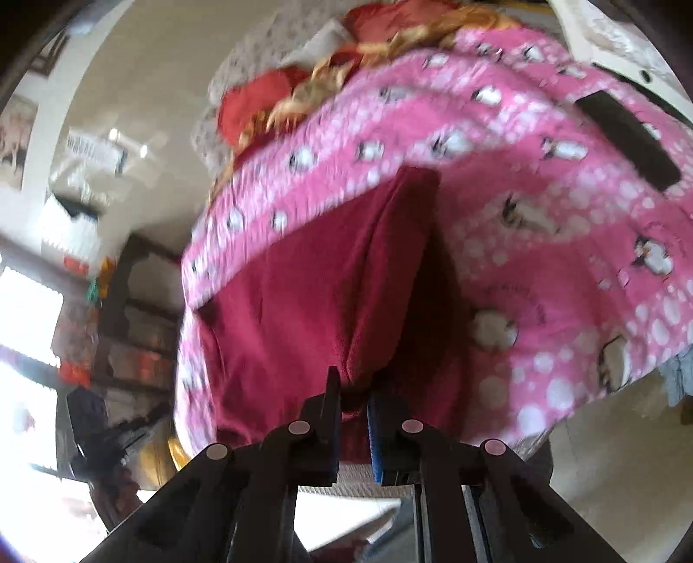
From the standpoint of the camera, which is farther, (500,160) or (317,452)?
(500,160)

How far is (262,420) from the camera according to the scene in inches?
9.98

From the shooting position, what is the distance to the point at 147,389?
1664 mm

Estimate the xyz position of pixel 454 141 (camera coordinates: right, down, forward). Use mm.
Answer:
(123, -191, 246)

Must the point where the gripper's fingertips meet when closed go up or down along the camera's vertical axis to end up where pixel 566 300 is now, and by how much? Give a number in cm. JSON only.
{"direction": "up", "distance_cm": 4.1}

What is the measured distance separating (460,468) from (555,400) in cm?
10.5

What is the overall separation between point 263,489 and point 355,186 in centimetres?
33.9

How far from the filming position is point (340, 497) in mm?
219

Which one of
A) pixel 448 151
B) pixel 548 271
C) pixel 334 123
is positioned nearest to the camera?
pixel 548 271

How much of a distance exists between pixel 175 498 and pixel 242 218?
0.505m

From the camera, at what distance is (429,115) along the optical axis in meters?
0.265

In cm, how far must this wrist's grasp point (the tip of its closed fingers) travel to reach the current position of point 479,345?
10.2

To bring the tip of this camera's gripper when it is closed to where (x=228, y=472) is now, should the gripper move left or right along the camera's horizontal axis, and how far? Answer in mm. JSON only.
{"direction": "left", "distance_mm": 35}

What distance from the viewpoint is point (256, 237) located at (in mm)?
446

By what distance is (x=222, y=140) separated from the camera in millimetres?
849

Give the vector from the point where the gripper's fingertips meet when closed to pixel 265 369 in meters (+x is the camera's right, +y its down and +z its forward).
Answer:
(-0.095, 0.034, 0.157)

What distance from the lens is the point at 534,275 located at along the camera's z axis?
158 millimetres

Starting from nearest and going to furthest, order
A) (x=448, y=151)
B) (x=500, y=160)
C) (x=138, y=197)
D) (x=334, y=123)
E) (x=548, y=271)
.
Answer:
(x=548, y=271) → (x=500, y=160) → (x=448, y=151) → (x=334, y=123) → (x=138, y=197)

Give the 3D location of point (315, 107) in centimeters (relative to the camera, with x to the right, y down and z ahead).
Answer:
(-6.3, -39.3, 41.2)

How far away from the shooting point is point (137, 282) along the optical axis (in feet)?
5.699

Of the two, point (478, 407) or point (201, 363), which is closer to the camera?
point (478, 407)

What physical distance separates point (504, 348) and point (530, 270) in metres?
0.063

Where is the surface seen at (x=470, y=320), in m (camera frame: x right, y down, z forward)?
(0.092, 0.010, 0.185)

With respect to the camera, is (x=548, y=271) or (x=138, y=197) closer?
(x=548, y=271)

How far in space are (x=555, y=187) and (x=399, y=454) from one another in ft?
0.838

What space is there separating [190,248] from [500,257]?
0.692m

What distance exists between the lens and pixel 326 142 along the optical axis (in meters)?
0.359
